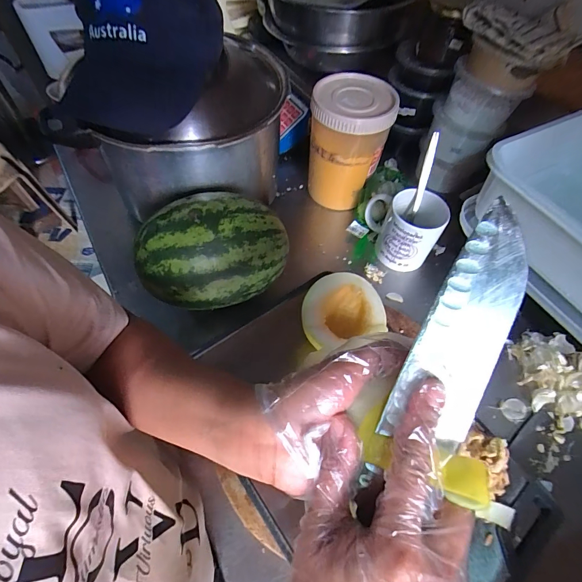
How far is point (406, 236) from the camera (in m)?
0.472
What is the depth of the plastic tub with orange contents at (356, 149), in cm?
55.1
